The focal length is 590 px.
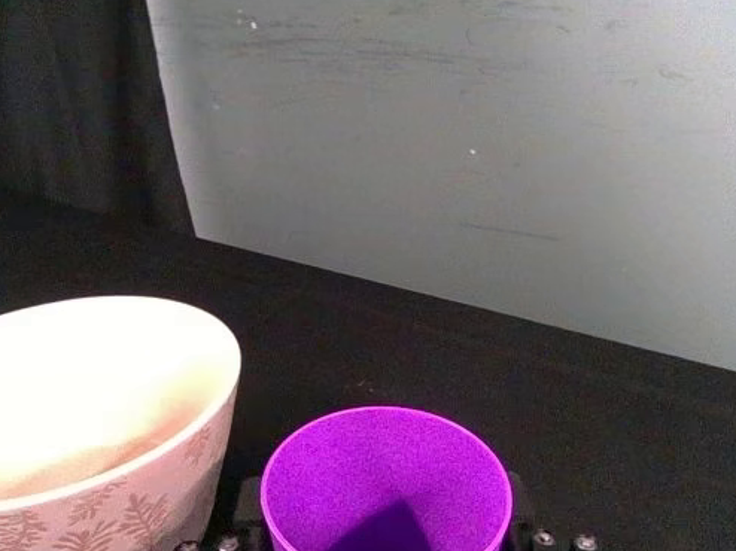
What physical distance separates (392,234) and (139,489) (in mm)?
638

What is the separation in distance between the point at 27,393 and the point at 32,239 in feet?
1.18

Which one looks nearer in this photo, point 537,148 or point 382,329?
point 382,329

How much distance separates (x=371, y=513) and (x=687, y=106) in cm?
55.1

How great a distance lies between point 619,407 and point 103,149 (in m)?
0.78

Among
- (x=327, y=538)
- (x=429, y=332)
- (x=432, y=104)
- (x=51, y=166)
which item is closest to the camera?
(x=327, y=538)

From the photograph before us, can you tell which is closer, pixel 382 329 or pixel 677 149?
pixel 382 329

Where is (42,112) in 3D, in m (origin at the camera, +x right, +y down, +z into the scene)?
(-0.460, -0.231, 0.804)

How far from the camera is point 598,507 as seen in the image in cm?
25.3

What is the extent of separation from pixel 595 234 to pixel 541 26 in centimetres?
22.7

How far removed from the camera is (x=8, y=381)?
0.25 metres

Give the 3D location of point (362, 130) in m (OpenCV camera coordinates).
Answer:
(-0.007, -0.186, 0.753)

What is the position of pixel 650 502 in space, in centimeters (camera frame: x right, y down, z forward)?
(12.1, 9.7, 25.4)

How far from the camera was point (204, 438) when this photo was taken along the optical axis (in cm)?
18.6

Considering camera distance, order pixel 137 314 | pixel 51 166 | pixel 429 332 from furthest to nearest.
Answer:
pixel 51 166, pixel 429 332, pixel 137 314

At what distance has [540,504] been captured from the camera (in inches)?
10.03

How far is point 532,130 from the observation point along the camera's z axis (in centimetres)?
64.7

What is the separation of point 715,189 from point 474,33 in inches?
11.46

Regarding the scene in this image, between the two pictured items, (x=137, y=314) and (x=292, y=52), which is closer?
(x=137, y=314)

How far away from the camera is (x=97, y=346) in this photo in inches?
10.31

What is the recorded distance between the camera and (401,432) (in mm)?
160

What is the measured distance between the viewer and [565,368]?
1.128ft

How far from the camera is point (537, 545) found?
136mm
